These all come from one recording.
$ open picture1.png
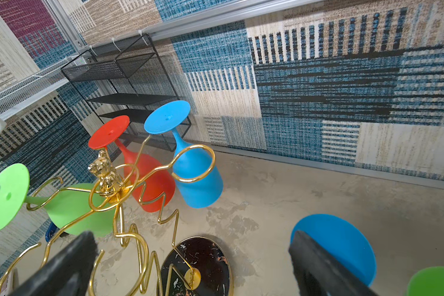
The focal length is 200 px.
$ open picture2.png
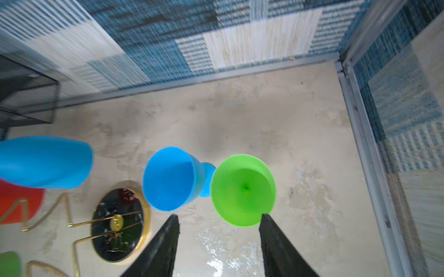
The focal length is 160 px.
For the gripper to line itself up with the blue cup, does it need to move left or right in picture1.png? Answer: right
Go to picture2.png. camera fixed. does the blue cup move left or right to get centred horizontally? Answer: right
